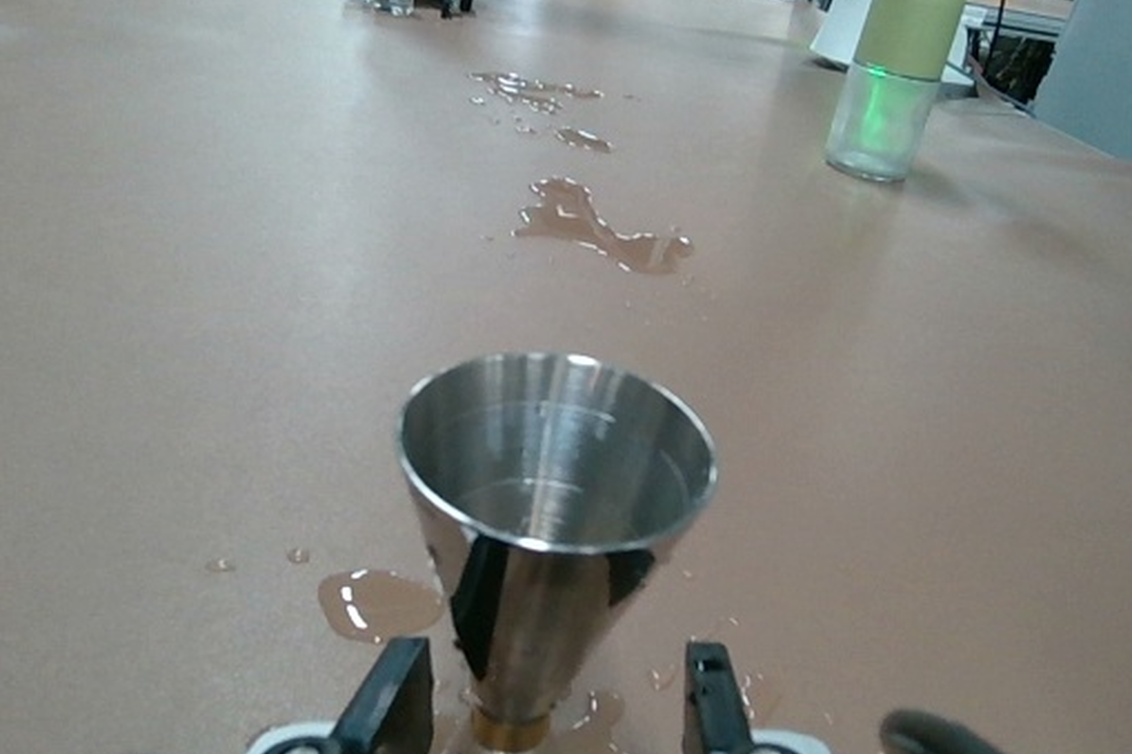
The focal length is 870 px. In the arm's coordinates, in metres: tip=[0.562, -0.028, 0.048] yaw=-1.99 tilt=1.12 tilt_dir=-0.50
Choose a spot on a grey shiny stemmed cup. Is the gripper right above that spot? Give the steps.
Grey shiny stemmed cup: pixel (548, 512)
Where the gripper would land: (555, 713)
Offset right in the image ≈ -0.007 m
Offset up in the image ≈ 0.006 m
Image right, in the arm's axes = (cos(yaw), sin(yaw)) = (cos(-1.99), sin(-1.99)) = (-0.407, -0.913)
Image up, in the arm's axes = (-sin(yaw), cos(yaw)) = (0.913, -0.407)
Move = offset right · image right + offset up · image up = -0.007 · (-0.407, -0.913) + 0.006 · (0.913, -0.407) = (0.008, 0.004) m
New position = tip + move = (0.562, -0.028) + (0.008, 0.004) = (0.570, -0.024) m
Length of the move = √(0.008² + 0.004²) = 0.009 m
Lined up (within 0.02 m)? 0.009 < 0.02, so yes
